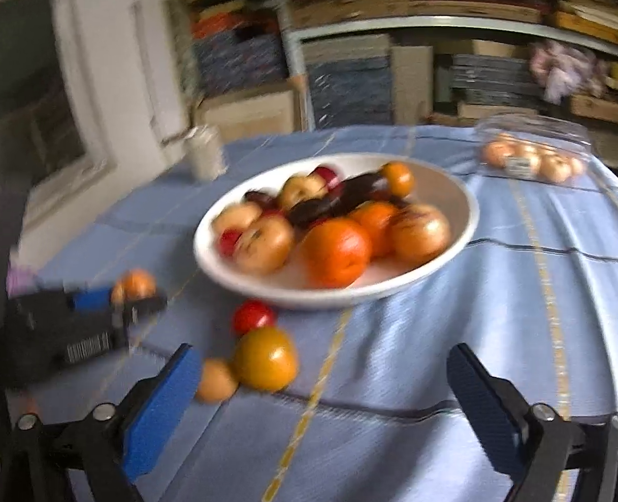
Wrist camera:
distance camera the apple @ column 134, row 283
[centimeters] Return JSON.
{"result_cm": 20.8}

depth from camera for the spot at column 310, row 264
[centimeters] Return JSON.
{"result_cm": 20.5}

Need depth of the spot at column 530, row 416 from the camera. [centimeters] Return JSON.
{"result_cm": 5.8}

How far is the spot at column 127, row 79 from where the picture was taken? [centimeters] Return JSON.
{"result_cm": 116.0}

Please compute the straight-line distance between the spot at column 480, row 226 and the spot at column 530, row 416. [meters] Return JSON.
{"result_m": 0.246}

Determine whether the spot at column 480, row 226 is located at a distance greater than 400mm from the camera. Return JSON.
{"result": false}

